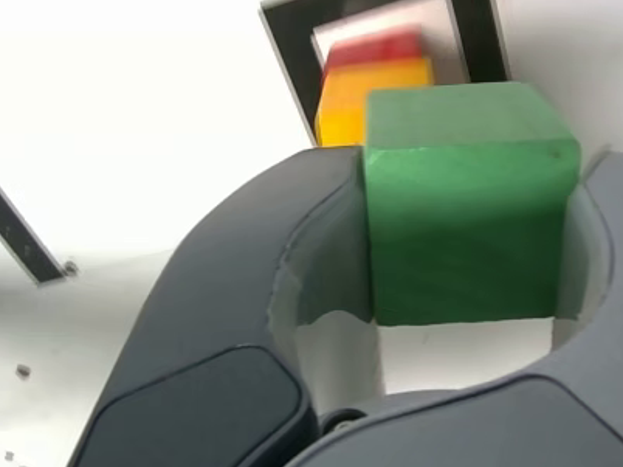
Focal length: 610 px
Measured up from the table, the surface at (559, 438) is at 23.1 centimeters.
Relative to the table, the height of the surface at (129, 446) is 22.7 centimeters.
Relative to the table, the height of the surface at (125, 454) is 22.8 centimeters.
